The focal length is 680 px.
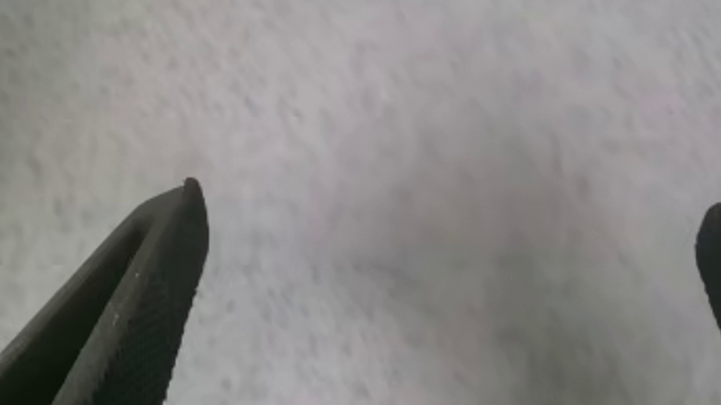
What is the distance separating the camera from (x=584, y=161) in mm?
380

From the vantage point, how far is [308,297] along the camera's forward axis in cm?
35.0

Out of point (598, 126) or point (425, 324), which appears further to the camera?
point (598, 126)

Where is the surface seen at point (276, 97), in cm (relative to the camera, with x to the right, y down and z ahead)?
(-4.5, -5.7, 38.1)

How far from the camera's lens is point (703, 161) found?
0.385 m

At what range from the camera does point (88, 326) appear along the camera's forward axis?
0.298 feet

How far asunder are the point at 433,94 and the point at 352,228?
0.091 m

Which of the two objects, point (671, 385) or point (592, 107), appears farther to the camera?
point (592, 107)

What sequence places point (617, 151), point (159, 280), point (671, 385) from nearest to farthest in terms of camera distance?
point (159, 280), point (671, 385), point (617, 151)

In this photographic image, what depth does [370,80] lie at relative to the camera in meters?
0.387

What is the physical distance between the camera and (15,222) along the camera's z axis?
0.354 m

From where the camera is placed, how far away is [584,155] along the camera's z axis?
382 mm

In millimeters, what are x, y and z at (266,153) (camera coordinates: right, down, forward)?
(-50, -26, 371)

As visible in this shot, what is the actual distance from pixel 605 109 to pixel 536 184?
2.53 inches

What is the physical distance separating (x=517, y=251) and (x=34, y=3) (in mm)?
298

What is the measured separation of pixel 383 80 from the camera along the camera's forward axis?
1.271 ft

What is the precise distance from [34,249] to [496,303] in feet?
0.784

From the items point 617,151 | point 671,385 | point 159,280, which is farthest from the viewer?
point 617,151

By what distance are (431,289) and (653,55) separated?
198 mm

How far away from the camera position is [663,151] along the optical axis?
385mm

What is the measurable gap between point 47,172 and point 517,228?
250mm

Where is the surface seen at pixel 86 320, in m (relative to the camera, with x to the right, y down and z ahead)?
(-0.036, 0.016, 0.091)

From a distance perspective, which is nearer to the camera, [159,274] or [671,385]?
[159,274]
